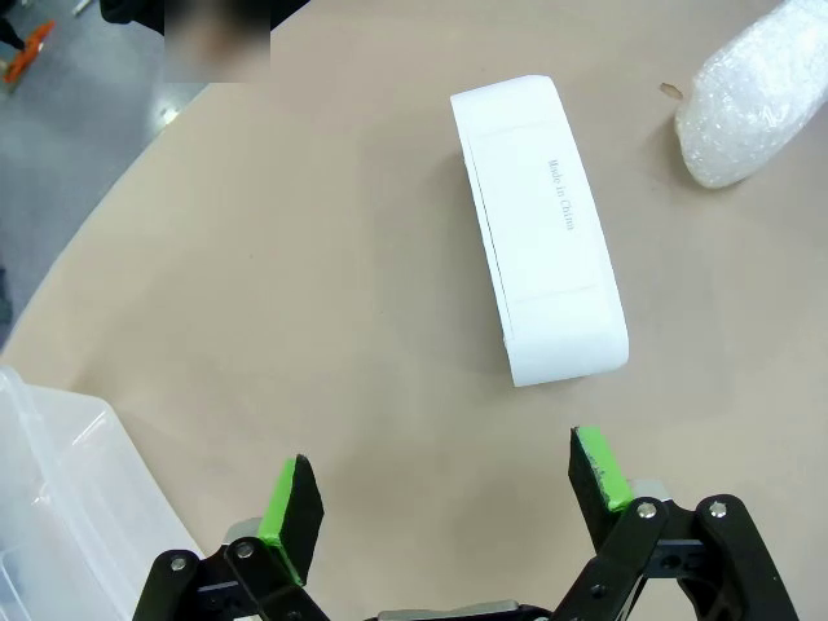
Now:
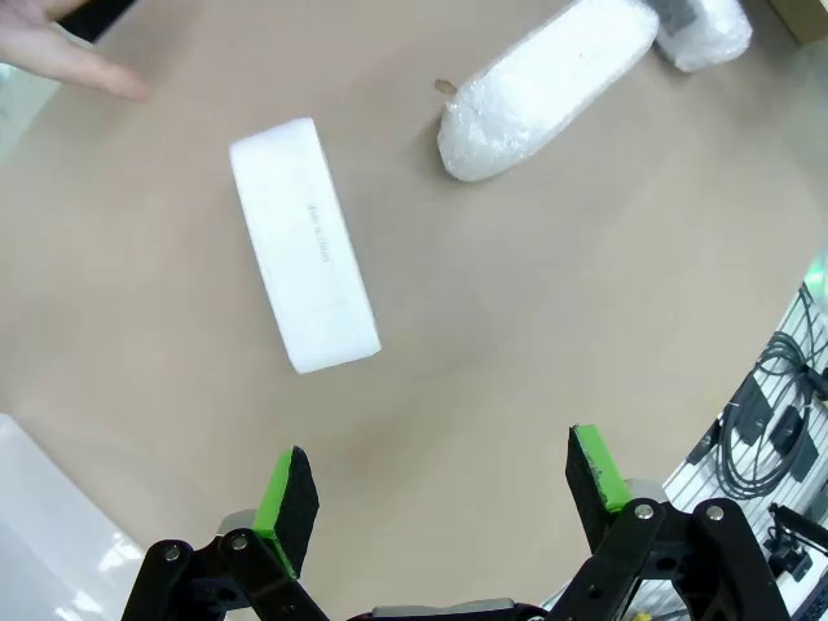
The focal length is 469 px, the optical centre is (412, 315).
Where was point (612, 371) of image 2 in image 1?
out of view
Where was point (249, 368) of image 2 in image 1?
[429, 390]
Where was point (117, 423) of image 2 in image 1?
[241, 436]
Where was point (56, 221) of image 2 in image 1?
[216, 194]
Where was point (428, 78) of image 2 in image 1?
[654, 80]
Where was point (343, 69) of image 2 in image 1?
[563, 63]
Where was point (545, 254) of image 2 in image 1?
[786, 283]
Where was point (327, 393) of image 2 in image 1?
[527, 435]
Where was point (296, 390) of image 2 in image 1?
[487, 426]
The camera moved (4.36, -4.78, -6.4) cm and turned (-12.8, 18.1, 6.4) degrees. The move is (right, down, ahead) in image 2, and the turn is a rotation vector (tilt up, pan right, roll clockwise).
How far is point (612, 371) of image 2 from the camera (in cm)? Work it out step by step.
Same point in image 1: out of view, so can't triangulate
Depth by eye ≈ 33.3 cm
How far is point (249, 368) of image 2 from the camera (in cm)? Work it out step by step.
Same point in image 1: (429, 390)
Lens distortion: small
Corrected for the turn = (429, 390) rotated by (12.8, -18.1, -6.4) degrees = (280, 291)
Parallax in y = 291 − 368 = -77 px
Pixels from centre = 291 − 315 = -24 px
Depth = (focal length × move down − pixels from centre × move ahead) ÷ parallax = (469 × (-4.78) − (-24) × (-6.4)) ÷ (-77) = (-2241.82 − 153.6) ÷ (-77) = -2395.42 ÷ (-77) = 31.1 cm
